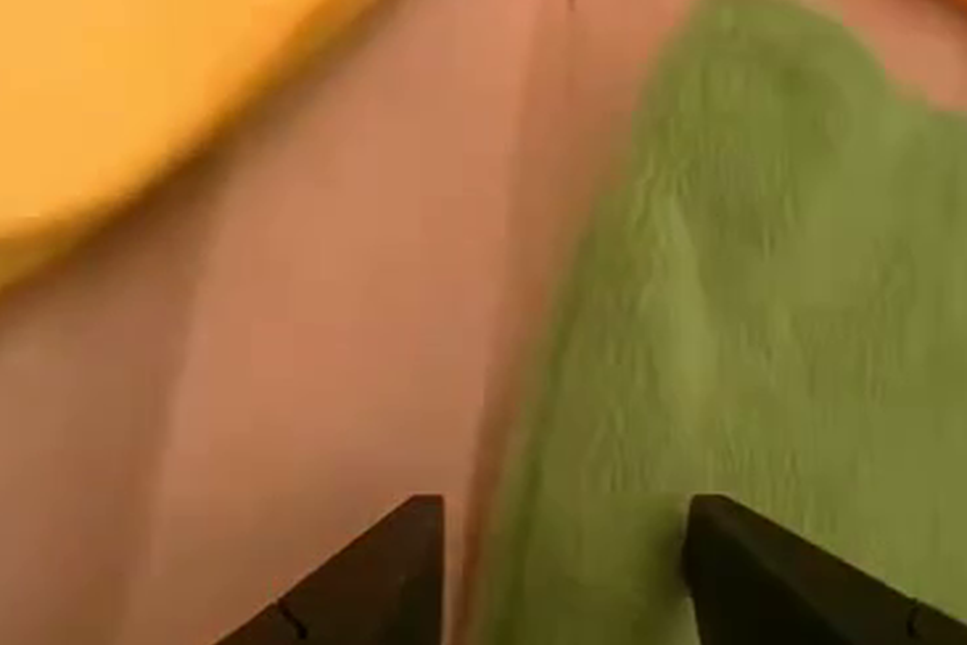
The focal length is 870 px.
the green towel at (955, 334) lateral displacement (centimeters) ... right 5.7
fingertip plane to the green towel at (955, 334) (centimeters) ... 2.8
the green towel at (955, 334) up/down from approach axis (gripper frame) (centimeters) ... up 1.7
